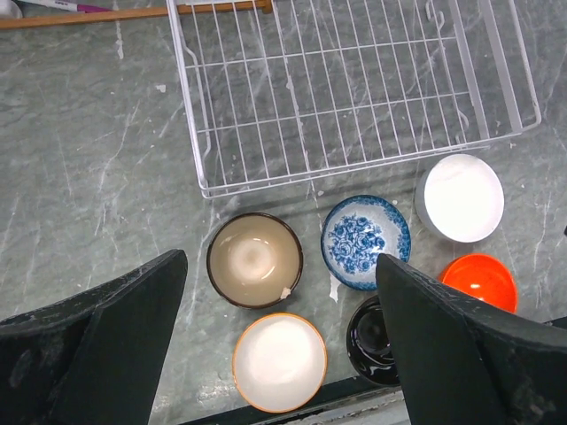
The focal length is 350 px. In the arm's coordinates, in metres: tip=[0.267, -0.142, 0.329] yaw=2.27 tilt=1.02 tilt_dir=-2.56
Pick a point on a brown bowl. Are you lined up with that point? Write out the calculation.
Brown bowl: at (254, 254)
Where the gripper would land if it went straight down: (242, 262)
Gap right in the image ≈ 0.016 m
Gap up in the image ≈ 0.010 m
Image right, in the arm's axes = (cos(yaw), sin(yaw)) = (cos(2.27), sin(2.27)) = (-0.644, 0.765)
Image up, in the arm's axes = (-sin(yaw), cos(yaw)) = (-0.765, -0.644)
Move = gap right × image right + gap up × image up = 0.016 × (-0.644, 0.765) + 0.010 × (-0.765, -0.644) = (-0.018, 0.006) m
New position = tip + move = (0.267, -0.142) + (-0.018, 0.006) = (0.249, -0.136) m
Distance to move = √((-0.018)² + 0.006²) = 0.019 m
Lined up (within 0.02 m)? 0.019 < 0.02, so yes
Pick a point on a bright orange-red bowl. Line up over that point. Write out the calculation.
Bright orange-red bowl: at (477, 274)
Where the gripper would land if it went straight down: (242, 262)
Gap right in the image ≈ 0.319 m
Gap up in the image ≈ -0.017 m
Image right, in the arm's axes = (cos(yaw), sin(yaw)) = (cos(2.27), sin(2.27)) = (-0.644, 0.765)
Image up, in the arm's axes = (-sin(yaw), cos(yaw)) = (-0.765, -0.644)
Move = gap right × image right + gap up × image up = 0.319 × (-0.644, 0.765) + (-0.017) × (-0.765, -0.644) = (-0.192, 0.255) m
New position = tip + move = (0.267, -0.142) + (-0.192, 0.255) = (0.075, 0.113) m
Distance to move = √((-0.192)² + 0.255²) = 0.319 m
Lined up to begin with (within 0.02 m)? 0.319 ≥ 0.02, so no
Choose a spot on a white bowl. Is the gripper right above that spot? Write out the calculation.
White bowl: at (459, 195)
Where the gripper would land if it went straight down: (242, 262)
Gap right in the image ≈ 0.307 m
Gap up in the image ≈ 0.096 m
Image right, in the arm's axes = (cos(yaw), sin(yaw)) = (cos(2.27), sin(2.27)) = (-0.644, 0.765)
Image up, in the arm's axes = (-sin(yaw), cos(yaw)) = (-0.765, -0.644)
Move = gap right × image right + gap up × image up = 0.307 × (-0.644, 0.765) + 0.096 × (-0.765, -0.644) = (-0.271, 0.173) m
New position = tip + move = (0.267, -0.142) + (-0.271, 0.173) = (-0.004, 0.031) m
Distance to move = √((-0.271)² + 0.173²) = 0.322 m
Lined up (within 0.02 m)? 0.322 ≥ 0.02, so no
